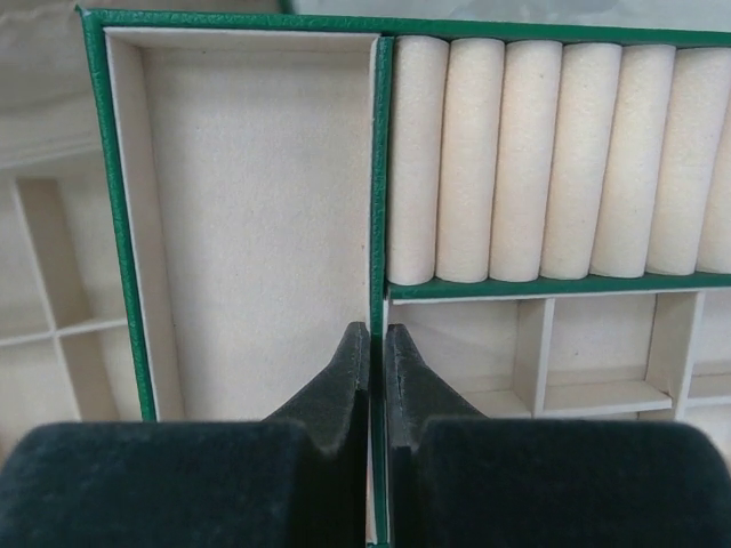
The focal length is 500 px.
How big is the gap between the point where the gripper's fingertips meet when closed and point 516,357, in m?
0.052

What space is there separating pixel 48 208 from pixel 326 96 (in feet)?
0.529

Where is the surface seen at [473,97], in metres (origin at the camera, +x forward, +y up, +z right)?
(0.123, 0.044, 0.027)

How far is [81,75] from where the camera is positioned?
0.197 m

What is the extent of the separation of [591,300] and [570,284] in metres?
0.032

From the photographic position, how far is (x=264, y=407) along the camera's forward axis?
15.8 centimetres

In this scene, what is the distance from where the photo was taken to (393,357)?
4.40 inches

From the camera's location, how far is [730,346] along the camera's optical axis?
16.6 centimetres

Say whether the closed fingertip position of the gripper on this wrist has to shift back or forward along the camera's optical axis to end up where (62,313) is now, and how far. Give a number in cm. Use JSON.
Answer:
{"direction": "forward", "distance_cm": 8.1}

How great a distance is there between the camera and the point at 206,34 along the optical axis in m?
0.114

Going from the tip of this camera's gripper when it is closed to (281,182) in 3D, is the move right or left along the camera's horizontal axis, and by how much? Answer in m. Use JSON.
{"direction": "left", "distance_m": 0.027}

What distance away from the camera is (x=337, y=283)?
0.490 feet

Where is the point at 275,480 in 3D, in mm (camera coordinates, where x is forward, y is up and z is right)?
(32, -13, -6)

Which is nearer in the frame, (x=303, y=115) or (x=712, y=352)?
(x=303, y=115)

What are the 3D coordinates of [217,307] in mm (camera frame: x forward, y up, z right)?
(148, -10, -44)

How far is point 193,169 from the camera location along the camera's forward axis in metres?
0.136

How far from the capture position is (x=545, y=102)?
12.4 cm

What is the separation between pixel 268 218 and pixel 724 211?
0.129 meters

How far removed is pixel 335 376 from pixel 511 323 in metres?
0.084

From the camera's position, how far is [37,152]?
0.715 ft

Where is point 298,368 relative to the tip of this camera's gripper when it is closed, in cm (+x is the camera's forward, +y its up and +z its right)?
(0.6, -1.2, -2.5)

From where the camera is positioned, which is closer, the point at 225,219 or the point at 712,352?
the point at 225,219

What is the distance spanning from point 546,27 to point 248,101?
0.254 feet
